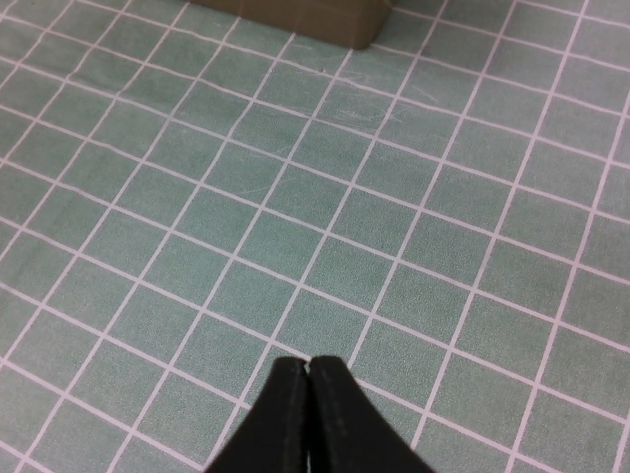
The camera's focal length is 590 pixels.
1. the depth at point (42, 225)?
around 39.8 cm
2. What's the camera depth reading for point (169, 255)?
around 38.1 cm
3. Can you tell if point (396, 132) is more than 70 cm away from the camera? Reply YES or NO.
NO
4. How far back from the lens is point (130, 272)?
around 37.7 cm
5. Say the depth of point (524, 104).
around 41.8 cm
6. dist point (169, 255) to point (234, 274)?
around 4.6 cm
